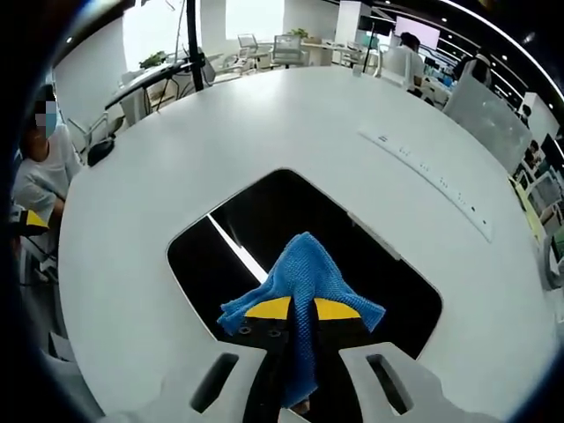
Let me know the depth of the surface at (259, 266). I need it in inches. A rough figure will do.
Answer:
6
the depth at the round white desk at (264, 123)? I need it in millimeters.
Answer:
282
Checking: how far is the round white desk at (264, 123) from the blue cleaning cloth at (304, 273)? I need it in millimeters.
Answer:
257
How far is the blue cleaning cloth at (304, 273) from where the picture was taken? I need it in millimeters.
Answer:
117
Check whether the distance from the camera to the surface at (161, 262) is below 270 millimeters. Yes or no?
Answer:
yes
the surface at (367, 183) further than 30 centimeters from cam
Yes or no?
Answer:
no
